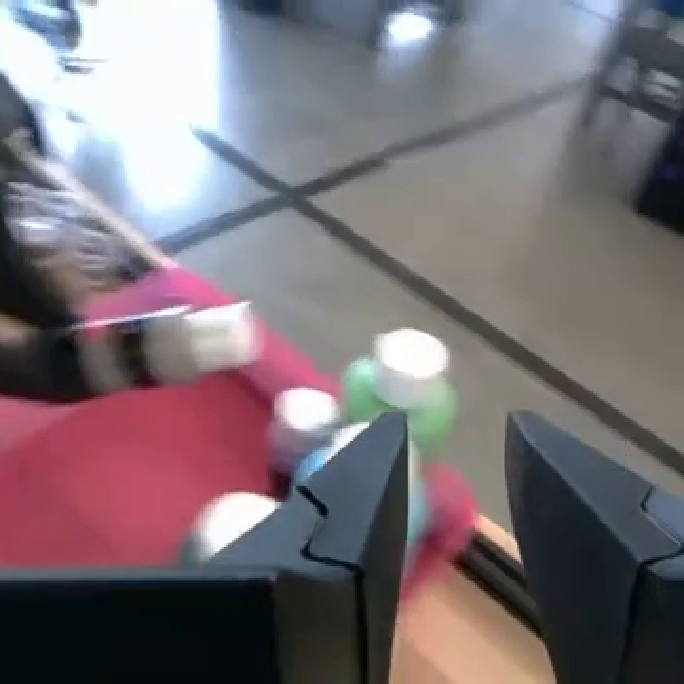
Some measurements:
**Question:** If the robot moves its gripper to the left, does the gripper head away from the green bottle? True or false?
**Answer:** False.

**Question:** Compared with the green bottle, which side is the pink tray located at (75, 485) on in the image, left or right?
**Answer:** Left.

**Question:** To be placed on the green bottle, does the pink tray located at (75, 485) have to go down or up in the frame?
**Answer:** Up.

